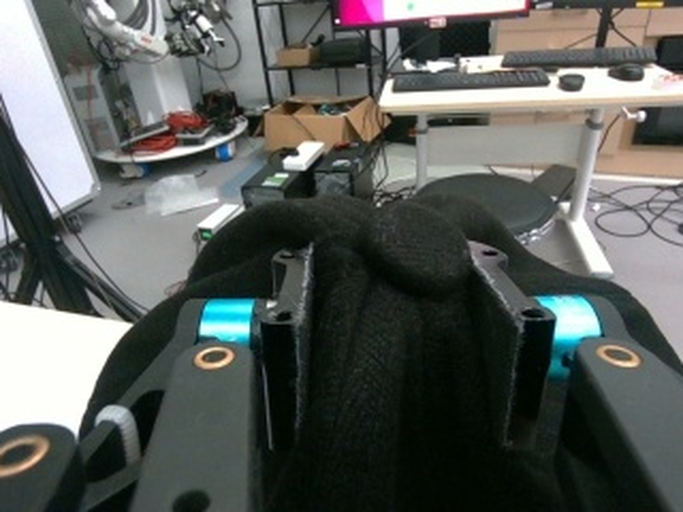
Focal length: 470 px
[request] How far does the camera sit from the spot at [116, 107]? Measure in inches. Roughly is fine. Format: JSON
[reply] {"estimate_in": 106}
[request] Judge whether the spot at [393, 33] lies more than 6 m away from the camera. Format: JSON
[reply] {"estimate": false}
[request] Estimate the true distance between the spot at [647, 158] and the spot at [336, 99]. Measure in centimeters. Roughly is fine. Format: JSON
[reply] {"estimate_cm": 163}
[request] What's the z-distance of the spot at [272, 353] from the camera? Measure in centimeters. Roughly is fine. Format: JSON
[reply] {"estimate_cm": 8}
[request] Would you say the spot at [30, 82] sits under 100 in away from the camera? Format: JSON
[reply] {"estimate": true}
